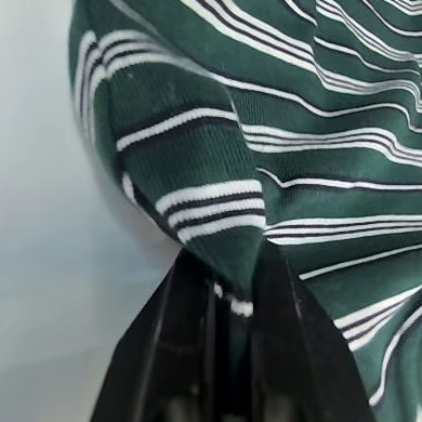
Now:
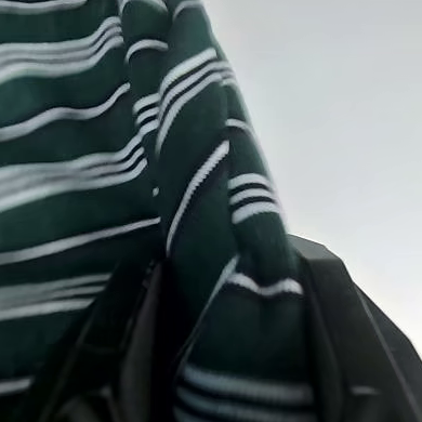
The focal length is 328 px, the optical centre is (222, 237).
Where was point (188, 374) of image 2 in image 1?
moved
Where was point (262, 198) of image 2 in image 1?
moved
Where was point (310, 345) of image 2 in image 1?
on the gripper
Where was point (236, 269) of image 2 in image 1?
moved
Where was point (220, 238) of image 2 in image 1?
moved
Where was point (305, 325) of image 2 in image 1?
on the gripper
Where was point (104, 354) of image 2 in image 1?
on the gripper
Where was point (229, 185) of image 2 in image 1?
moved
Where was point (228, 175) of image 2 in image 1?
moved
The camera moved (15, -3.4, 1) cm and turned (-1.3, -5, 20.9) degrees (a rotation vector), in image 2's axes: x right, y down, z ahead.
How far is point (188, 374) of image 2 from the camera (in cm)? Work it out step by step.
Match in image 1: it moved, so can't triangulate
Depth by eye: about 6.8 cm
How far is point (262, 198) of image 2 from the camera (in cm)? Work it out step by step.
Match in image 1: it moved, so can't triangulate
Depth by eye: about 7.3 cm
